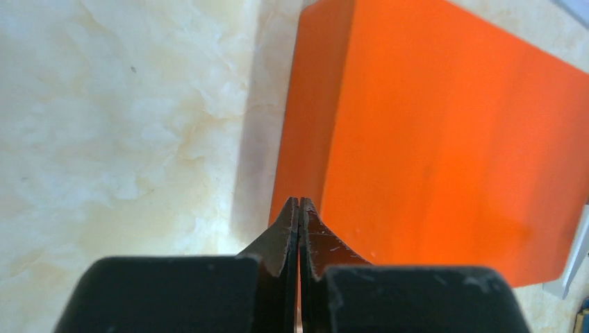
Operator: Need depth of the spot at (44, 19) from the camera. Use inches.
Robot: around 5.7 inches
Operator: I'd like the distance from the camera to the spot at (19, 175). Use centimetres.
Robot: around 14.9 centimetres
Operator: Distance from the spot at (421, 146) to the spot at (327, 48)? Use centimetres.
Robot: around 8.1 centimetres
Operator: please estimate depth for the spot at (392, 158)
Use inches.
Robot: around 6.8 inches
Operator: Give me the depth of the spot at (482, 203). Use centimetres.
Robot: around 22.0 centimetres
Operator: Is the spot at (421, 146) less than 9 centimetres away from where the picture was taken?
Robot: nope
